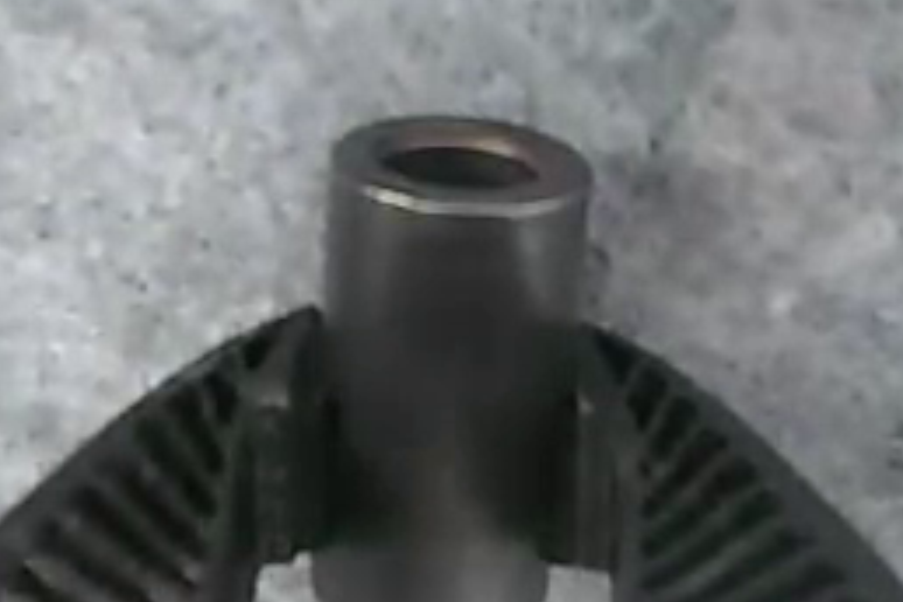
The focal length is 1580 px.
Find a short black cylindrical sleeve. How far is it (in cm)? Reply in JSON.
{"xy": [460, 288], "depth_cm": 10.9}
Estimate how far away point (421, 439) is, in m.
0.113
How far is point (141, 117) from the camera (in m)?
0.128
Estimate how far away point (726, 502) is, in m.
0.105
